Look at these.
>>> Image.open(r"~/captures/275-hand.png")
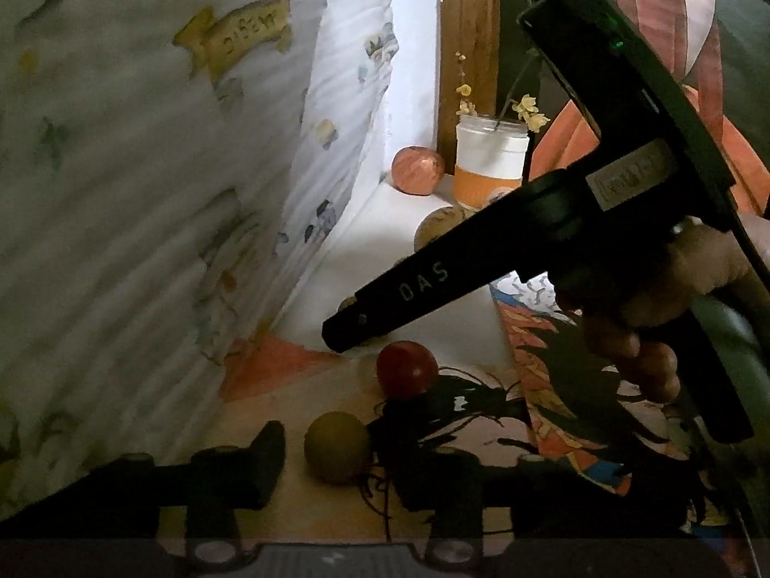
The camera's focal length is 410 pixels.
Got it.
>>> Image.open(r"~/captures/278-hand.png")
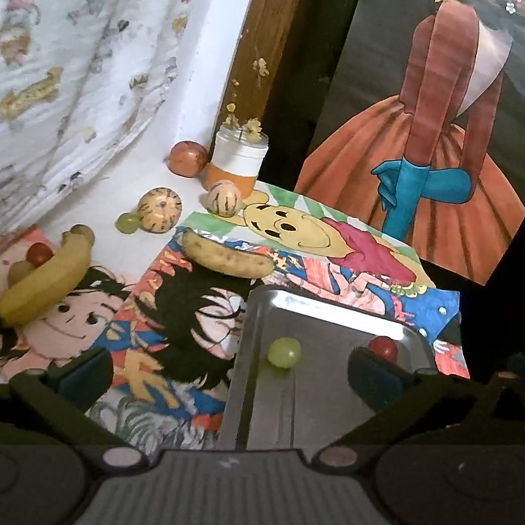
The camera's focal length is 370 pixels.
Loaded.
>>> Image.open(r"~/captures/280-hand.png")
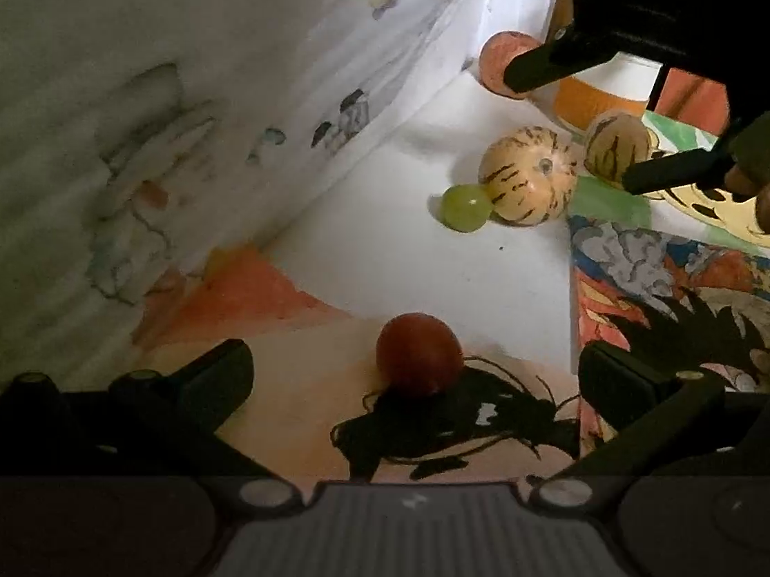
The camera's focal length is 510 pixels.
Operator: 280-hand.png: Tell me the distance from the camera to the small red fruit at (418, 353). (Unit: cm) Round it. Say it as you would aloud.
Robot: Sixteen centimetres.
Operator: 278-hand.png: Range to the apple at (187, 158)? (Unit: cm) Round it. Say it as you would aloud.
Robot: Fifty-nine centimetres.
